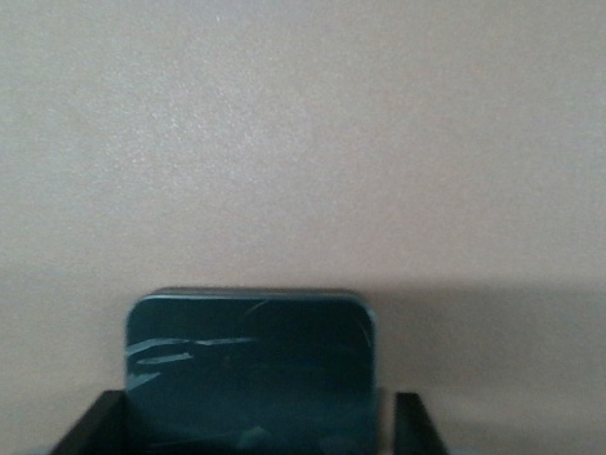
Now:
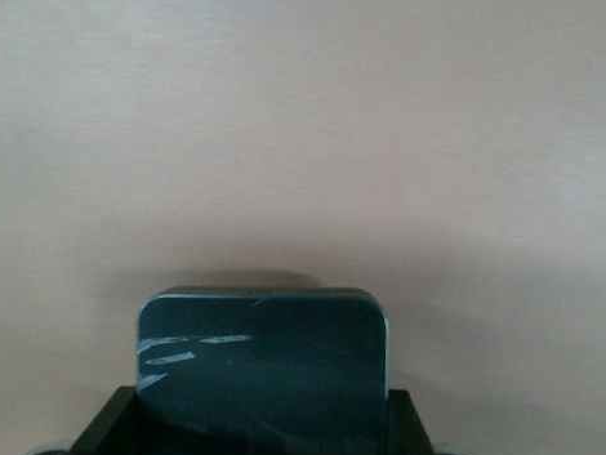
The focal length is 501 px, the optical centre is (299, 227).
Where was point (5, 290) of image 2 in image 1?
[293, 191]
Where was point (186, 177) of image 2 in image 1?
[465, 24]
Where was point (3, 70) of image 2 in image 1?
out of view
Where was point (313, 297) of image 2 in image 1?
moved
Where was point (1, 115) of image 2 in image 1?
[258, 4]
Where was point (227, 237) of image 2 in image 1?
[524, 79]
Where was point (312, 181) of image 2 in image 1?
out of view
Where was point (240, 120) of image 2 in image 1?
out of view
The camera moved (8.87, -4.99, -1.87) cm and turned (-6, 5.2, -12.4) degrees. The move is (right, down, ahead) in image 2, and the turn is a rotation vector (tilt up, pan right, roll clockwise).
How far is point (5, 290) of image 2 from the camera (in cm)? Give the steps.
In image 1: (293, 191)
Lens distortion: small
Corrected for the turn = (293, 191) rotated by (6, -5.2, 12.4) degrees = (261, 132)
Parallax in x = 261 - 5 = 256 px
Pixels from centre = 261 - 299 = -38 px
Depth = (focal length * move right - pixels from centre * move ahead) / parallax = (501 * 8.87 - (-38) * (-1.87)) / 256 = (4443.87 - 71.06) / 256 = 4372.81 / 256 = 17.1 cm
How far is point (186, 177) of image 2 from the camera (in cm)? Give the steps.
In image 1: (465, 24)
Lens distortion: small
Corrected for the turn = (465, 24) rotated by (6, -5.2, 12.4) degrees = (468, 5)
Parallax in x = 468 - 186 = 282 px
Pixels from centre = 468 - 299 = 169 px
Depth = (focal length * move right - pixels from centre * move ahead) / parallax = (501 * 8.87 - 169 * (-1.87)) / 282 = (4443.87 - (-316.03)) / 282 = 4759.9 / 282 = 16.9 cm
